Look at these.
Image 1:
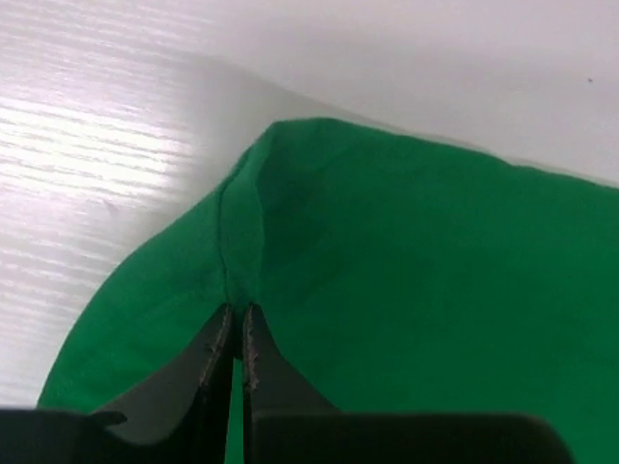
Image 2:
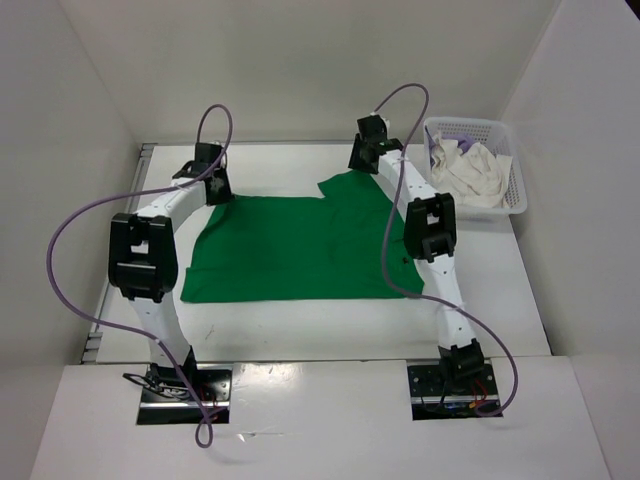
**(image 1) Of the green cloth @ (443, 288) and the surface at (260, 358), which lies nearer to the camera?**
Of the green cloth @ (443, 288) and the surface at (260, 358), nearest the camera position is the surface at (260, 358).

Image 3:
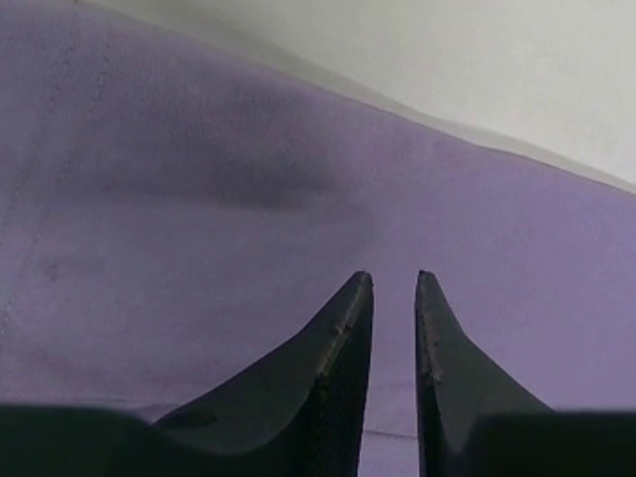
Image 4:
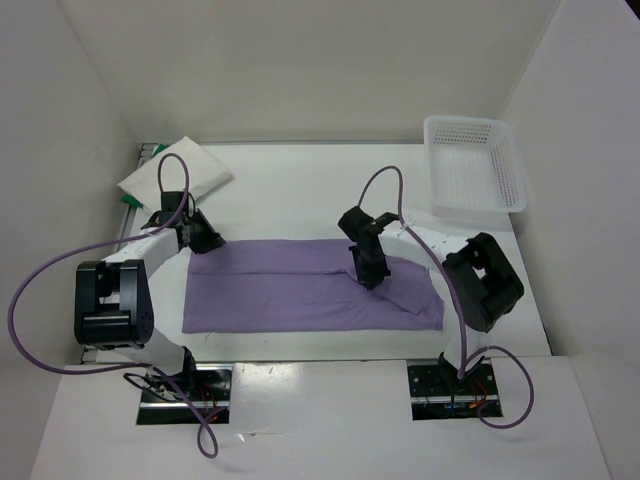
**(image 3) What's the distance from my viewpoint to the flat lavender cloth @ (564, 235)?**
Along the camera's viewing axis, the flat lavender cloth @ (564, 235) is 21.7 cm out.

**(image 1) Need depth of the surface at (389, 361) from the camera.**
Looking through the camera, the surface at (389, 361) is about 22.3 cm away.

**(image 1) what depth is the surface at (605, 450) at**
The surface at (605, 450) sits 24.5 cm from the camera.

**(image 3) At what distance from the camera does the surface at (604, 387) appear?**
From the lens, the surface at (604, 387) is about 25.7 cm away.

